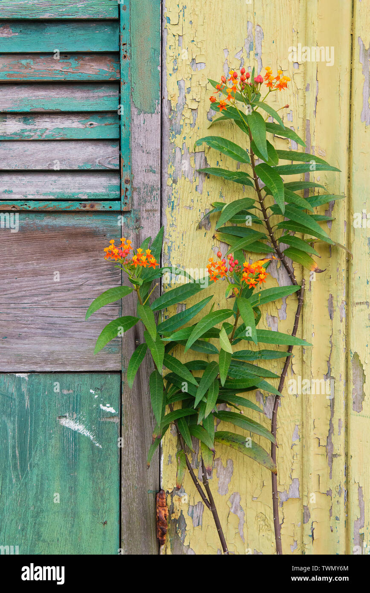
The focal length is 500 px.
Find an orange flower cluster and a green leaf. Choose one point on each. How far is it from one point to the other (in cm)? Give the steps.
Orange flower cluster: pixel (125, 253), depth ≈ 70.7 cm
Green leaf: pixel (303, 168), depth ≈ 76.5 cm
Gap across the image ≈ 29.6 cm
Depth gap = 76.5 - 70.7 = 5.8 cm
Straight-line distance = √(gap across the image² + depth gap²) = √(29.6² + 5.8²) = 30.2 cm
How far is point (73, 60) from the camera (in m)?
0.82
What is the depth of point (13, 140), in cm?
82.8
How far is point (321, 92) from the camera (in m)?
0.83
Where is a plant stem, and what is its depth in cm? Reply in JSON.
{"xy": [275, 423], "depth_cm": 81.8}
